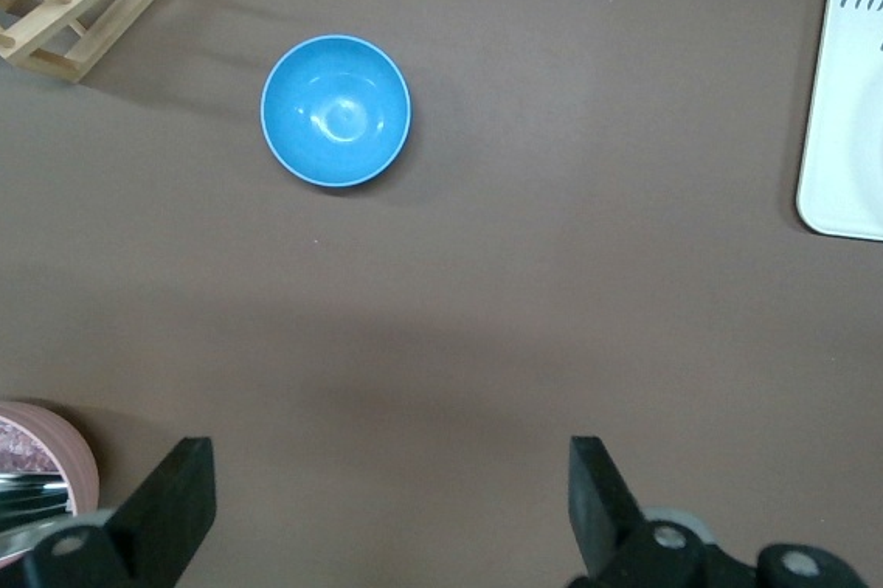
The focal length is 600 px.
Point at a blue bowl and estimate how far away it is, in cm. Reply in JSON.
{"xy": [335, 112], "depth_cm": 57.1}
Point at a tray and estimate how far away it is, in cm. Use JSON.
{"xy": [846, 154], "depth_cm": 57.5}
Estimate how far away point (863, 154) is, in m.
0.574
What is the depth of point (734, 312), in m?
0.587
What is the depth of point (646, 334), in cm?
59.1
